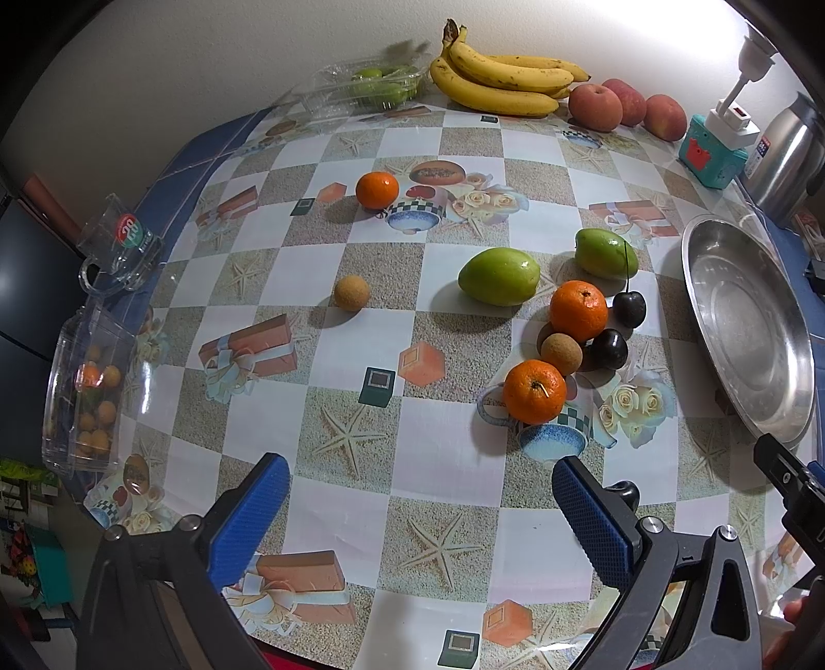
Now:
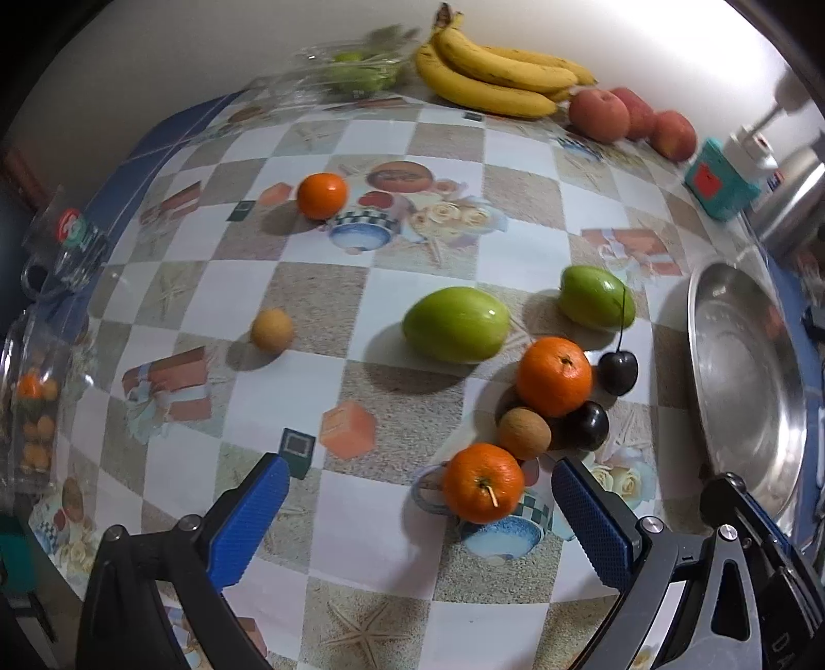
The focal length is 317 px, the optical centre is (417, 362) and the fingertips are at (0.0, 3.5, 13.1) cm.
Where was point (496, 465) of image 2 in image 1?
[543, 371]
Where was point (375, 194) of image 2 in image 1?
[419, 187]
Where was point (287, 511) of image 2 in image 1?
[372, 436]
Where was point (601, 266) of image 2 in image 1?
[607, 230]
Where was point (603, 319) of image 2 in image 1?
[612, 268]
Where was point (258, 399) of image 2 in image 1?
[341, 348]
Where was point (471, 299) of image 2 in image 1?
[509, 254]
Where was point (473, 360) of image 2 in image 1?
[516, 301]
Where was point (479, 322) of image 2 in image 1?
[518, 269]
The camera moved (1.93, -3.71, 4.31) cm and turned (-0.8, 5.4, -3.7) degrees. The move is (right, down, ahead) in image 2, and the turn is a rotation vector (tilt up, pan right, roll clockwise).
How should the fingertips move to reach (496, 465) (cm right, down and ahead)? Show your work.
Match in image 1: (543, 371)
Lens distortion: small
With the camera's turn undone = (543, 371) rotated by (0.8, -5.4, 3.7) degrees = (509, 373)
Shift in y = 373 - 465 = -92 px
Pixels from centre = 373 - 362 = 11 px
Depth = (focal length * move down - pixels from centre * move ahead) / shift = (317 * (-3.71) - 11 * 4.31) / (-92) = (-1176.07 - 47.41) / (-92) = -1223.48 / (-92) = 13.3 cm
Right of the camera: about 3.5 cm
Down from the camera: about 4.6 cm
Offset = (right, down, depth) - fingertips = (3.5, 4.6, 13.3) - (0.0, 3.5, 13.1) = (3.5, 1.1, 0.2) cm
Between the fingers? maybe
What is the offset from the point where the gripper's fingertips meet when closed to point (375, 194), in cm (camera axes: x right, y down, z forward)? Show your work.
Match in image 1: (419, 187)
Lens distortion: too large to triangulate
Depth: about 21.1 cm
Right of the camera: about -3.2 cm
Down from the camera: about -12.6 cm
Offset = (right, down, depth) - fingertips = (-3.2, -12.6, 21.1) - (0.0, 3.5, 13.1) = (-3.2, -16.1, 8.0) cm
Between the fingers? no
